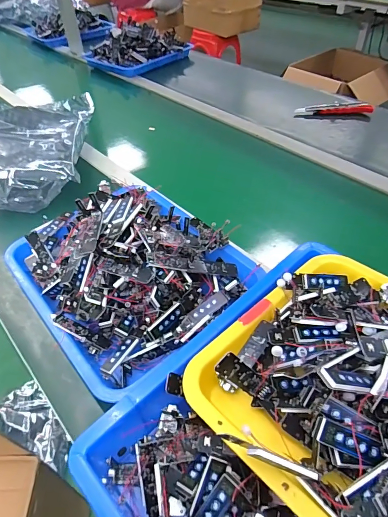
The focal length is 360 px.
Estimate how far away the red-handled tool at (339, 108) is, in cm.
89.1
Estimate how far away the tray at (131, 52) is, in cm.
122.5
